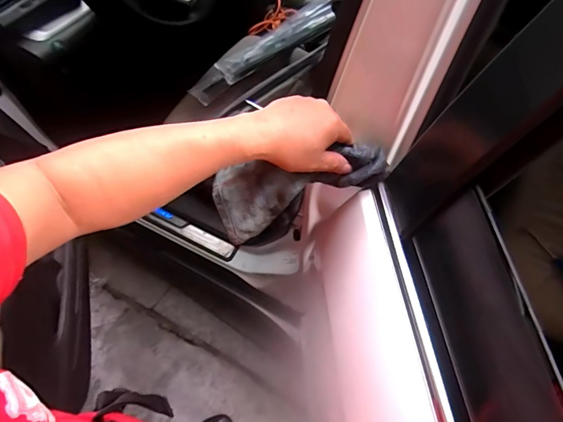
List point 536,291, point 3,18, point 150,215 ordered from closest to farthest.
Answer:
point 536,291 < point 3,18 < point 150,215

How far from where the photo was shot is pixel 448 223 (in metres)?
0.356

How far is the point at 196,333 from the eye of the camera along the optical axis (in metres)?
1.526

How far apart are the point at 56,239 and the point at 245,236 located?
0.677 feet

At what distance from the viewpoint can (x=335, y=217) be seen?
0.551m

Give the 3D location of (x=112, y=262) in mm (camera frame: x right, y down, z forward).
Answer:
(-690, 210, 1618)

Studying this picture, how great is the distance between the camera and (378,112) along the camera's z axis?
0.468 metres

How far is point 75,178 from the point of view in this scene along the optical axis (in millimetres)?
367

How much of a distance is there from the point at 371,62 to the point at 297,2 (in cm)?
130.9

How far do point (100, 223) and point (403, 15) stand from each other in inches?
15.06

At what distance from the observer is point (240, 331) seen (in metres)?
1.507

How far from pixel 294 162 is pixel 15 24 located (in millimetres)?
895

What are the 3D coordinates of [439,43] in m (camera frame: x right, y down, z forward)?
(0.165, -0.175, 0.392)

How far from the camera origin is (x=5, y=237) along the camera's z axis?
0.298m

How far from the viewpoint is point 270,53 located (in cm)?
127.1

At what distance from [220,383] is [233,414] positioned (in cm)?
11.7

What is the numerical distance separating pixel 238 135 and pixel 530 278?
760 millimetres

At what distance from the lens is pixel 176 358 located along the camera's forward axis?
148.7cm

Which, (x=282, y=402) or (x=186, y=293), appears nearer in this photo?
(x=282, y=402)

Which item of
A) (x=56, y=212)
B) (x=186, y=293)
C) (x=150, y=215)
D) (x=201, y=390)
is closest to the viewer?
(x=56, y=212)

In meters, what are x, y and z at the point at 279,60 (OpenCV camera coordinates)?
(-0.004, -0.505, 1.286)

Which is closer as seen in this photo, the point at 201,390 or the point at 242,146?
the point at 242,146

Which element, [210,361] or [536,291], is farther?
[210,361]
